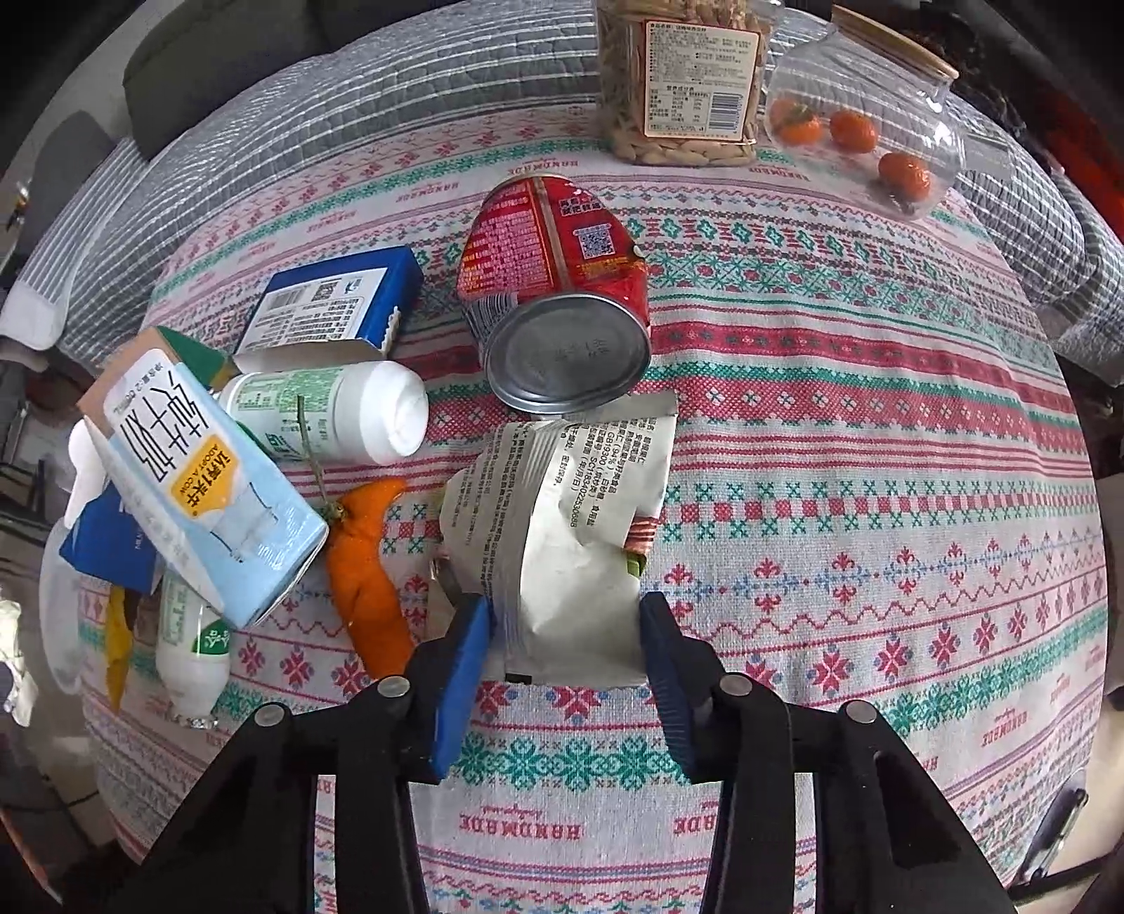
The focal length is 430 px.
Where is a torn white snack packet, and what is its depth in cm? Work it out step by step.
Pixel: (540, 519)
Endpoints: (532, 681), (564, 418)
Span in the image = √((564 − 532)² + (681 − 418)²) = 265 px
True span ≈ 7.9 cm
Distance from the camera = focal length × true span ÷ span in the image = 430 × 7.9 ÷ 265 = 12.8 cm
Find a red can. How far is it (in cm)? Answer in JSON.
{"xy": [552, 277], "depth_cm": 12.0}
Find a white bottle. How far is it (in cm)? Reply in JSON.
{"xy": [369, 410], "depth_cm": 12.8}
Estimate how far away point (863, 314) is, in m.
0.15
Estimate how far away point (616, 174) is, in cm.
18.9
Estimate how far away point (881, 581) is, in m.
0.12
